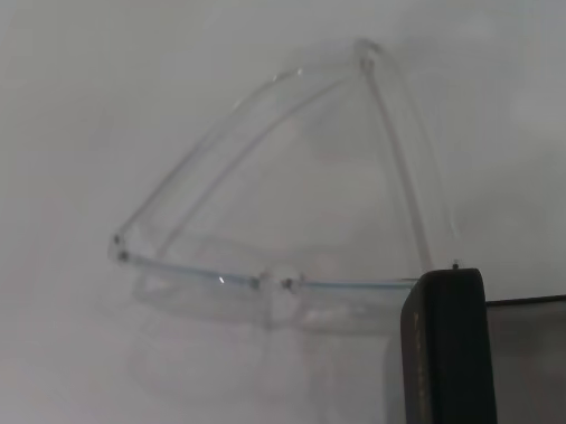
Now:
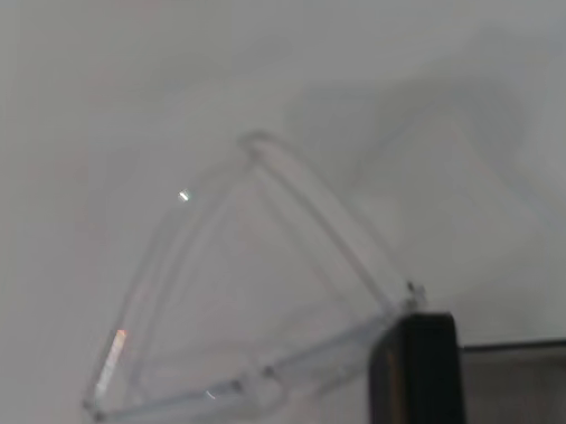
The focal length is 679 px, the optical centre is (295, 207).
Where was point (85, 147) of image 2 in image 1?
[88, 26]
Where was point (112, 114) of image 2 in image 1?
out of view
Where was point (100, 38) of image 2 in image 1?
out of view
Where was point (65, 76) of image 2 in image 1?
out of view
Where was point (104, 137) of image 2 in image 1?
[108, 16]
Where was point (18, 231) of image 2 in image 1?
[17, 107]
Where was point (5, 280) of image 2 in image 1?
[3, 155]
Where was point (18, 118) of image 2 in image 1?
out of view
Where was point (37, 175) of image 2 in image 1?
[37, 52]
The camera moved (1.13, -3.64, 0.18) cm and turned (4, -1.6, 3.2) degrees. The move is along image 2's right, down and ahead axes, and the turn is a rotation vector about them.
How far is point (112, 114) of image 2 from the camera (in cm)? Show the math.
In image 1: out of view, so can't triangulate
Estimated depth ≈ 42.9 cm
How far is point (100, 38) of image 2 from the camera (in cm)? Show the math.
In image 1: out of view, so can't triangulate
Estimated depth ≈ 45.6 cm
